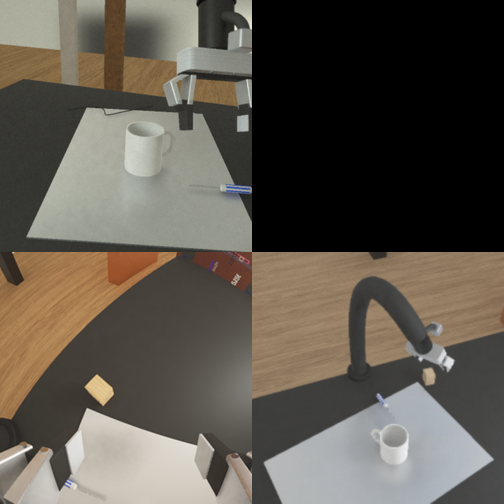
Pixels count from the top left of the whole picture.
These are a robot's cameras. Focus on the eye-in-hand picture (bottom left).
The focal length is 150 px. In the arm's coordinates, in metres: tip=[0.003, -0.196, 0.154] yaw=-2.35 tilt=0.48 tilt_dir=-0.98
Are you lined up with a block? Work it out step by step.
Block: at (99, 390)
Spot straight below the gripper: (129, 439)
Offset right in the picture ≈ -0.056 m
Offset up in the picture ≈ 0.081 m
Picture right, in the arm's axes = (cos(yaw), sin(yaw)) = (cos(-2.35), sin(-2.35)) = (-0.703, -0.711)
Picture up, in the arm's axes = (-sin(yaw), cos(yaw)) = (0.711, -0.703)
Move = offset right × picture right + offset up × picture up = -0.056 × (-0.703, -0.711) + 0.081 × (0.711, -0.703) = (0.097, -0.017) m
New position = tip + move = (0.003, -0.196) + (0.097, -0.017) = (0.100, -0.213) m
Length of the move = √(0.097² + (-0.017)²) = 0.098 m
Lined up (within 0.02 m)? 0.098 ≥ 0.02, so no
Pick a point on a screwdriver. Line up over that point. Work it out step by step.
Screwdriver: at (74, 487)
Spot straight below the gripper: (129, 439)
Offset right in the picture ≈ -0.100 m
Offset up in the picture ≈ -0.104 m
Picture right, in the arm's axes = (cos(yaw), sin(yaw)) = (cos(-2.35), sin(-2.35)) = (-0.703, -0.711)
Picture up, in the arm's axes = (-sin(yaw), cos(yaw)) = (0.711, -0.703)
Move = offset right × picture right + offset up × picture up = -0.100 × (-0.703, -0.711) + (-0.104) × (0.711, -0.703) = (-0.004, 0.144) m
New position = tip + move = (0.003, -0.196) + (-0.004, 0.144) = (-0.001, -0.052) m
Length of the move = √((-0.004)² + 0.144²) = 0.144 m
Lined up already (within 0.02 m)? 0.144 ≥ 0.02, so no
